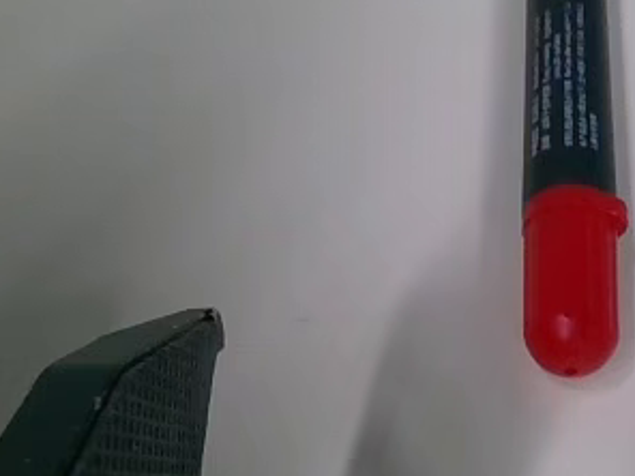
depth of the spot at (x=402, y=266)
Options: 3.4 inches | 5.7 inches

5.7 inches

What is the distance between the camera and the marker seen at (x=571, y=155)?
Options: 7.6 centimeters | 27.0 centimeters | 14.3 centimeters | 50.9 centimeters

14.3 centimeters

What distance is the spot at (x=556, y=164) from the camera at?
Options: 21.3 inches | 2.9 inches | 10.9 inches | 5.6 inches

5.6 inches

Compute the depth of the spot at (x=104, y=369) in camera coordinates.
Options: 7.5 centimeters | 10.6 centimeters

7.5 centimeters

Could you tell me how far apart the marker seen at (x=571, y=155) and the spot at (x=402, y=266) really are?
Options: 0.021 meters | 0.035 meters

0.035 meters

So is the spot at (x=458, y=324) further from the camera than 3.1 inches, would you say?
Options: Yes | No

Yes

